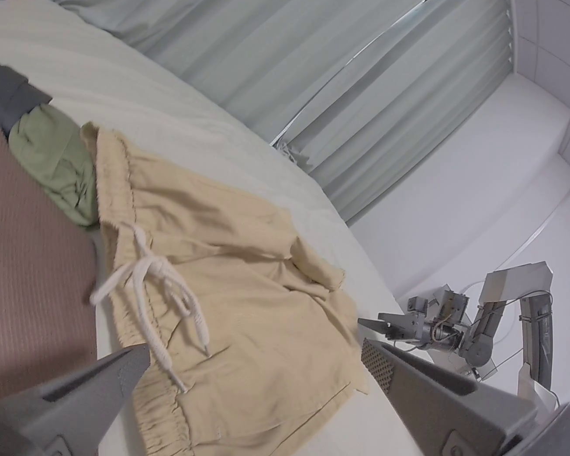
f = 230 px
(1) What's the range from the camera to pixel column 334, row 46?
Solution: Its depth is about 101.5 cm.
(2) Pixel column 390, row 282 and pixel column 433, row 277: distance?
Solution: About 45.4 cm.
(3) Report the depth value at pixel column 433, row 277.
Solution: It's roughly 203.9 cm from the lens.
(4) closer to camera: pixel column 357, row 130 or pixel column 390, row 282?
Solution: Closer: pixel column 357, row 130
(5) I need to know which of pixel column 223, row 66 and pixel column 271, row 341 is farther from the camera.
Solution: That would be pixel column 223, row 66.
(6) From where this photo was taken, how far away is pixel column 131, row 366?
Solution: Roughly 6.7 cm from the viewpoint.
